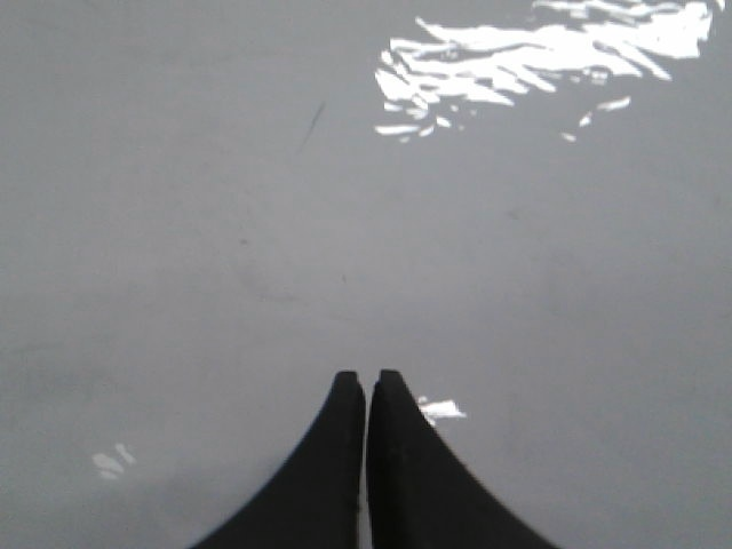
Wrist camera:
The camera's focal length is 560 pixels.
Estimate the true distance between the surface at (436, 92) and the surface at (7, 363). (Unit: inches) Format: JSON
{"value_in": 5.6}
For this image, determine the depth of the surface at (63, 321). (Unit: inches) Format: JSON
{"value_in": 6.2}
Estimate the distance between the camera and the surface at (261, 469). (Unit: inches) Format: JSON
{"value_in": 6.0}
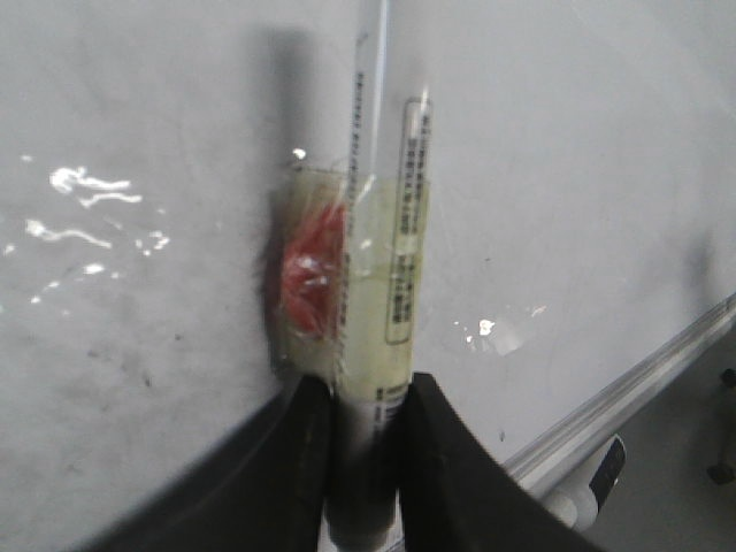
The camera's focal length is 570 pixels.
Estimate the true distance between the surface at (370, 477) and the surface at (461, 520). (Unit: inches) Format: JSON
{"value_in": 1.4}
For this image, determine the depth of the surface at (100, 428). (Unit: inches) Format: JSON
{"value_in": 3.8}
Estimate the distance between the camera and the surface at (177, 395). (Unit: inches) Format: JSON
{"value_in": 4.2}
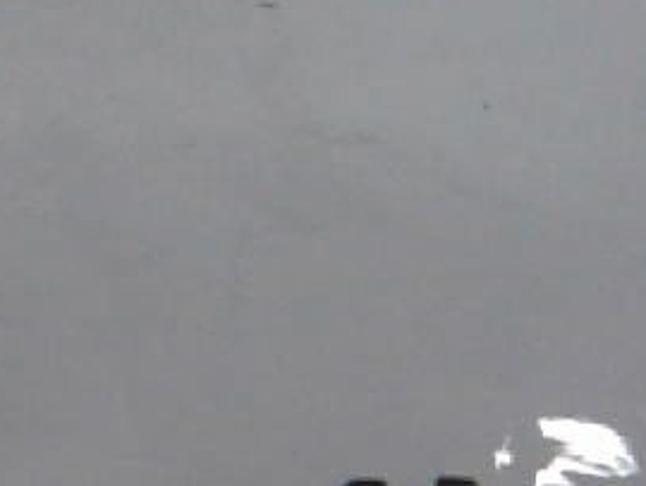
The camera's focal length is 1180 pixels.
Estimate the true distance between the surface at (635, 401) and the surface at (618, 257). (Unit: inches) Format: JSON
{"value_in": 0.7}
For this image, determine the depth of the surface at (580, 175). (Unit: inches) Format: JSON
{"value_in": 5.7}
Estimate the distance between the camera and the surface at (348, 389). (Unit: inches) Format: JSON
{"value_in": 5.8}
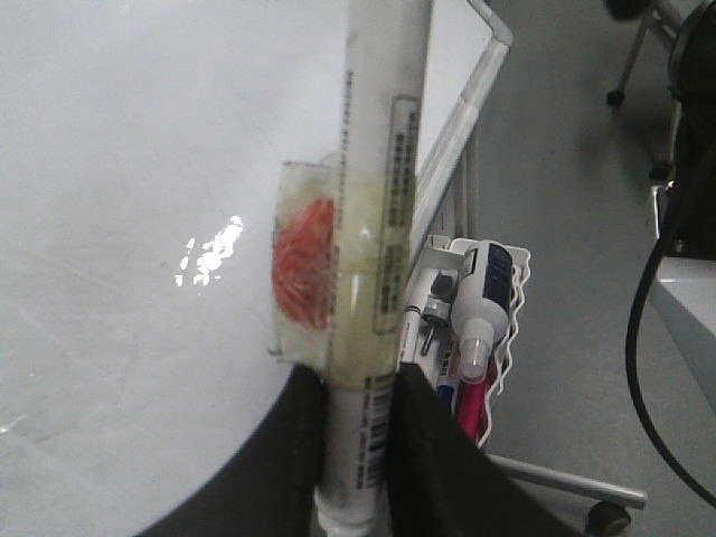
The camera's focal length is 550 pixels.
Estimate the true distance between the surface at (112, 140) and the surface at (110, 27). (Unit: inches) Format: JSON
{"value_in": 2.1}
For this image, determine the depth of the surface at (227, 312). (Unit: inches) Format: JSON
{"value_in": 8.0}
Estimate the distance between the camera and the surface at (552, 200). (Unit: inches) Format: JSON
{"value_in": 73.6}
